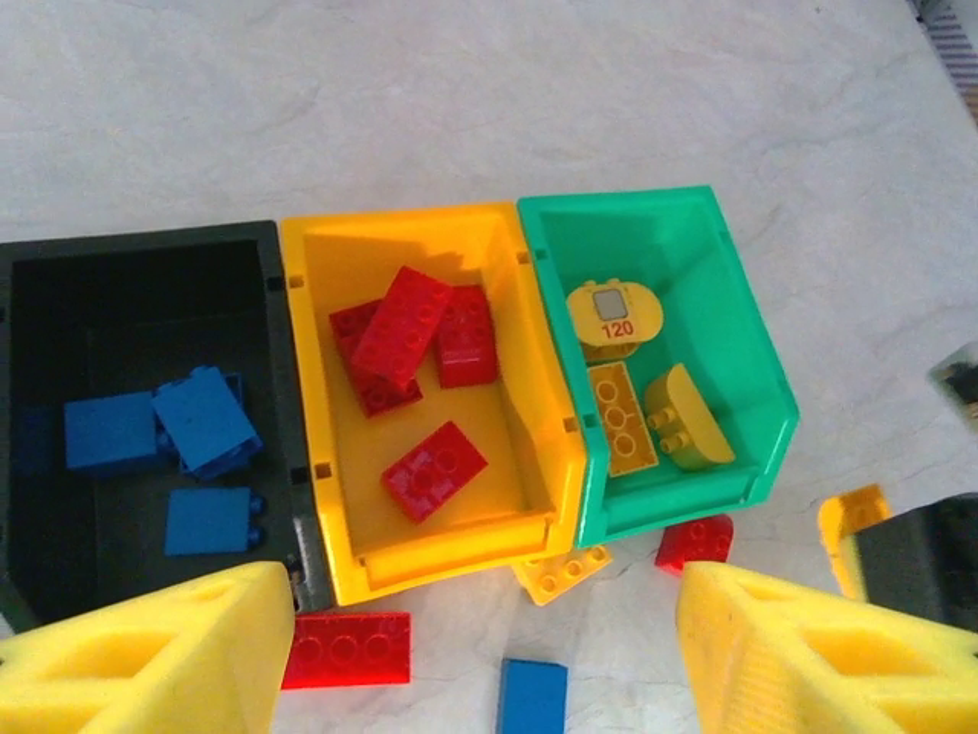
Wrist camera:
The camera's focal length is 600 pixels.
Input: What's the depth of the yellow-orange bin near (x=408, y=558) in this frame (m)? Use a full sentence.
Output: From the lens, the yellow-orange bin near (x=408, y=558) is about 0.281 metres away.
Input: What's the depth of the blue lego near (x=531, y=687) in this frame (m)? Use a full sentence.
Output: From the lens, the blue lego near (x=531, y=687) is about 0.299 metres away.
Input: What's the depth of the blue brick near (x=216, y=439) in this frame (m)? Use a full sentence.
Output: From the lens, the blue brick near (x=216, y=439) is about 0.267 metres away.
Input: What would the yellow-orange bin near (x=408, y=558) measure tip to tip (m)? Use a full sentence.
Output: From one end to the other, the yellow-orange bin near (x=408, y=558) is roughly 0.180 metres.
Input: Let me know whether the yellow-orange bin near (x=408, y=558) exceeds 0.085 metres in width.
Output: yes
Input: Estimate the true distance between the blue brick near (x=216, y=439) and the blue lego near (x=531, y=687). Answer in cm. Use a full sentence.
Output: The vector from the blue brick near (x=216, y=439) to the blue lego near (x=531, y=687) has a length of 19.5 centimetres.
